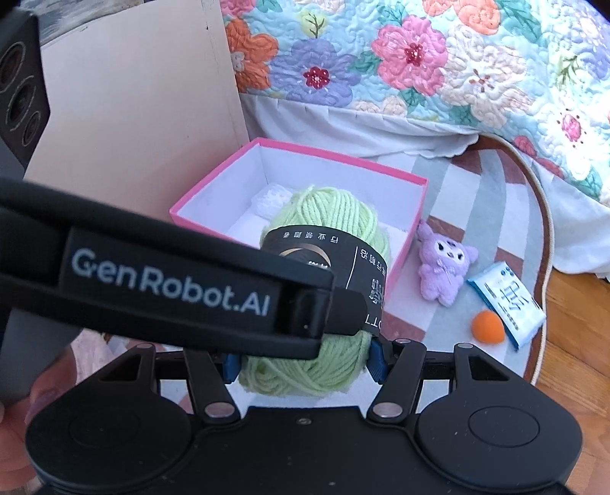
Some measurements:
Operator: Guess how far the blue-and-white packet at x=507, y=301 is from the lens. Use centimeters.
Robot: 31.4 centimeters
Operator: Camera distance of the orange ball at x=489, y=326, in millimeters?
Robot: 289 millimeters
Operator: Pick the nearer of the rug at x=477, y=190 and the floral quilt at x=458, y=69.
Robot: the floral quilt
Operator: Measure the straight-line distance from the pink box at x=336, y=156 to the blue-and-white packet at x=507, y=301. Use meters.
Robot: 0.320 meters
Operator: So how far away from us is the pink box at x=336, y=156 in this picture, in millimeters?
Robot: 388 millimeters
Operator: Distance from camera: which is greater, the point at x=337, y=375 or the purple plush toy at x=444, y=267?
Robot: the purple plush toy at x=444, y=267
